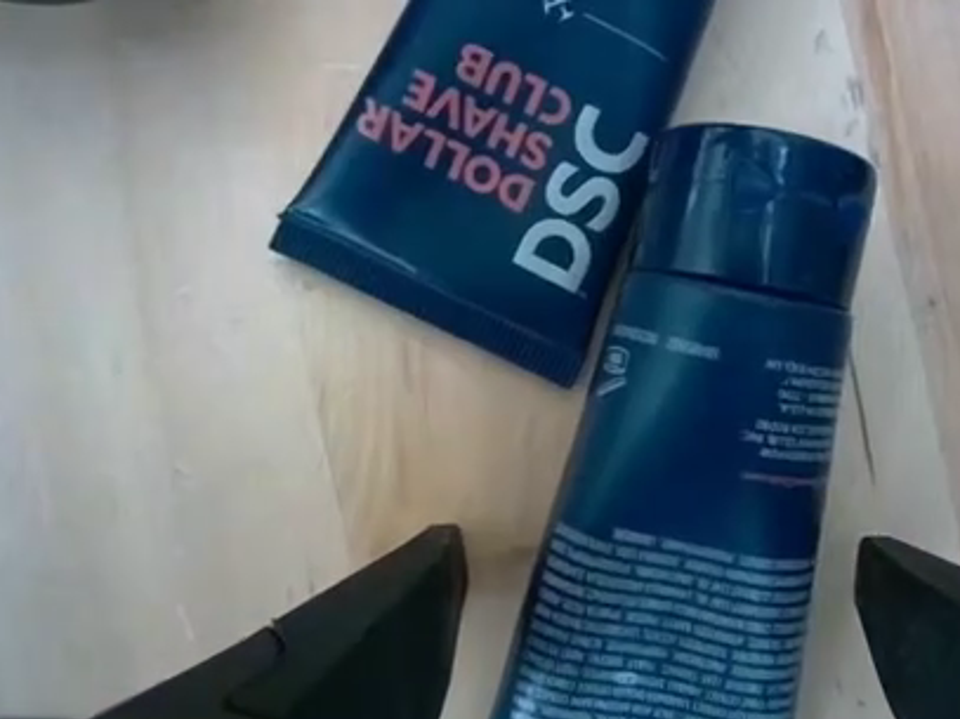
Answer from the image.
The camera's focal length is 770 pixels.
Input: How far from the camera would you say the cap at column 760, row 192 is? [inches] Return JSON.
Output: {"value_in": 3.3}
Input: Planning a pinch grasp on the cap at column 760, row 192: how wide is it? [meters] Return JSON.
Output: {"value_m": 0.018}
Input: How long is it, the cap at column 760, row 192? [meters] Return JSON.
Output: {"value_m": 0.026}
